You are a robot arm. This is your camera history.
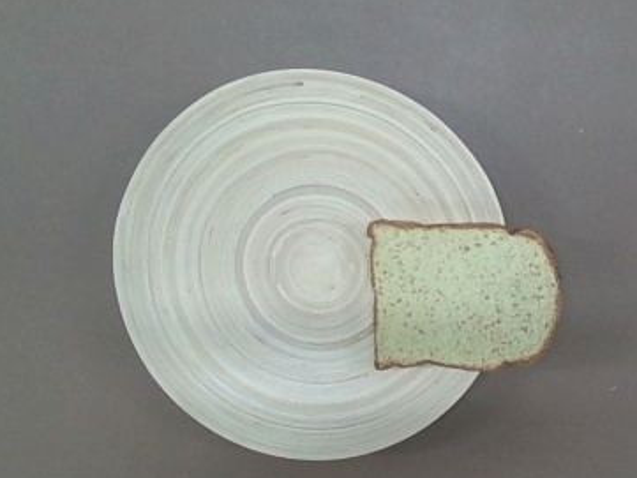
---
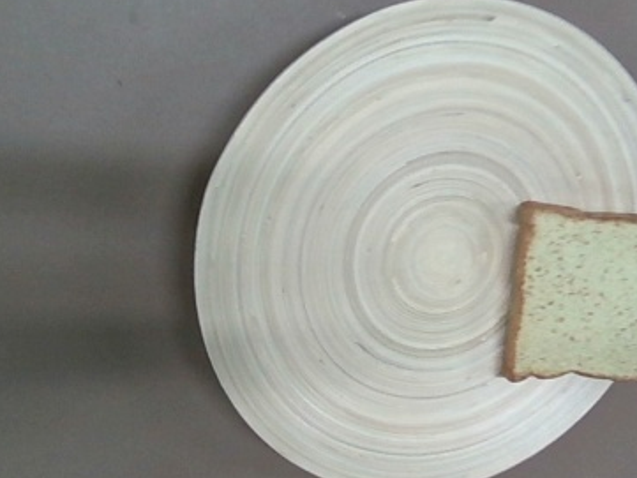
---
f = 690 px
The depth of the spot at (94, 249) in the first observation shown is 59 cm.
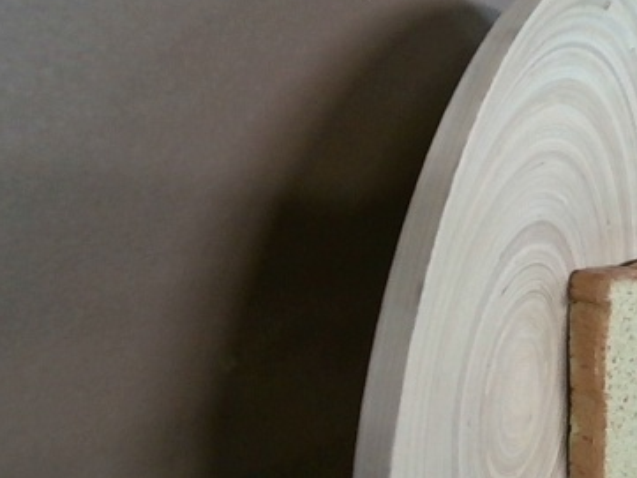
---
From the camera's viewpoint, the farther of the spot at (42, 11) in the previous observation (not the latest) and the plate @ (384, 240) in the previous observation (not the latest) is the plate @ (384, 240) in the previous observation (not the latest).
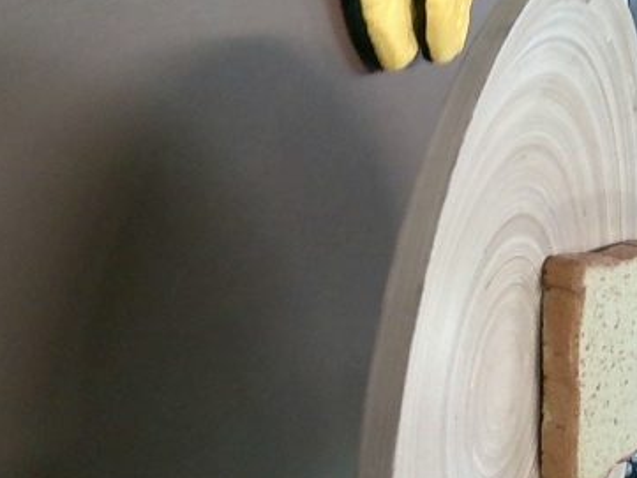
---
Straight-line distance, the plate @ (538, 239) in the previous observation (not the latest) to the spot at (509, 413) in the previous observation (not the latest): 6 cm.
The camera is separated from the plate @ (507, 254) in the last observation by 23 cm.
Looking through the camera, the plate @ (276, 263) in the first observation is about 56 cm away.
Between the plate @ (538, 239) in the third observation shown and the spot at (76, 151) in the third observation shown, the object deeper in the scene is the plate @ (538, 239) in the third observation shown.
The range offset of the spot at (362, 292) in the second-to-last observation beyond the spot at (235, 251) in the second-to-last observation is 4 cm.
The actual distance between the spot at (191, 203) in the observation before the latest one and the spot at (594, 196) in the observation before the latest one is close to 18 cm.
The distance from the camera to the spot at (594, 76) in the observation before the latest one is 23 cm.
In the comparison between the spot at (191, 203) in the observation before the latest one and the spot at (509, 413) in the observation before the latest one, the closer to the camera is the spot at (191, 203) in the observation before the latest one.
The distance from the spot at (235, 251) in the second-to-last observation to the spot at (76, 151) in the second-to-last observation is 4 cm.
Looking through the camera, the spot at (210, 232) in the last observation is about 26 cm away.
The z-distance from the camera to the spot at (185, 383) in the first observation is 56 cm.
